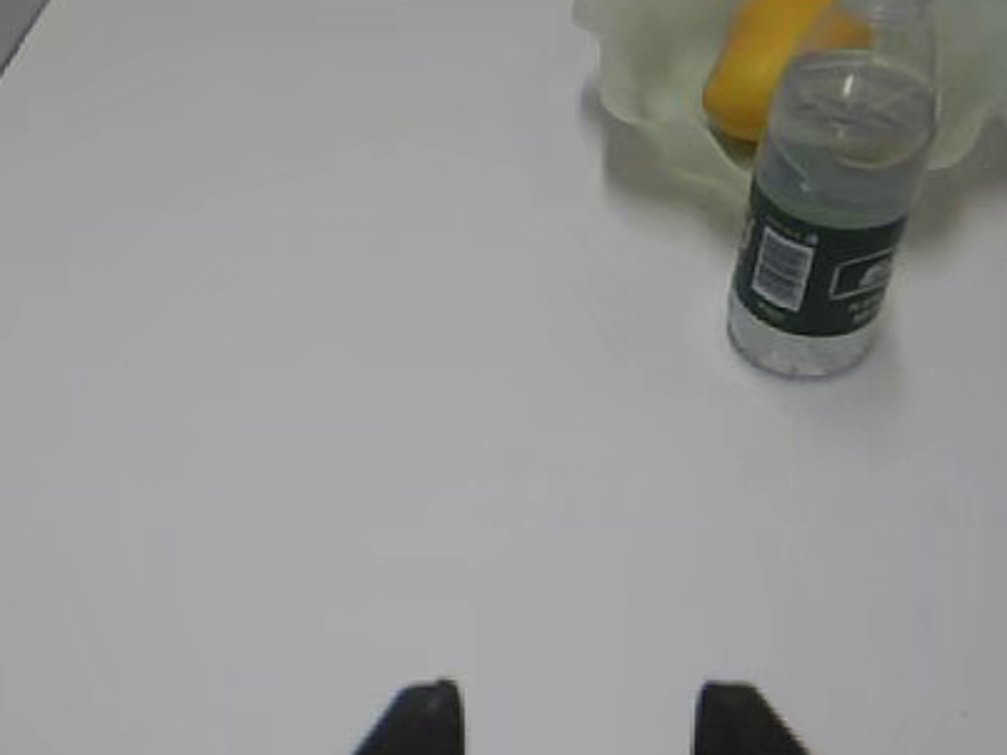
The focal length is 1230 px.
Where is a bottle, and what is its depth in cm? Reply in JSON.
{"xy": [843, 148], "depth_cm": 41.1}
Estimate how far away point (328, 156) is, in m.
0.574
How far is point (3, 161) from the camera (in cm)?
56.5
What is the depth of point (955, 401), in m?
0.481
